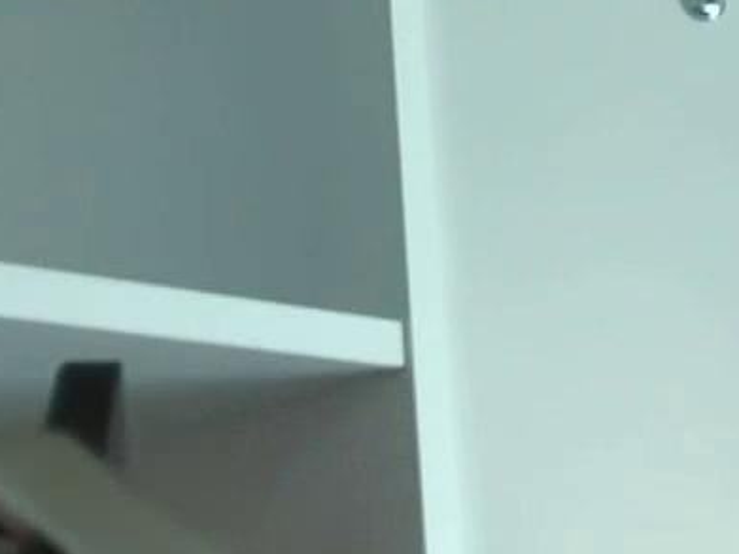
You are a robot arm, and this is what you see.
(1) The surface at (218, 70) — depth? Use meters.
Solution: 0.340 meters
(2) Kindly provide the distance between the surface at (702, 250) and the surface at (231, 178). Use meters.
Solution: 0.108 meters
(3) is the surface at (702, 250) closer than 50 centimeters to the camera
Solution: yes
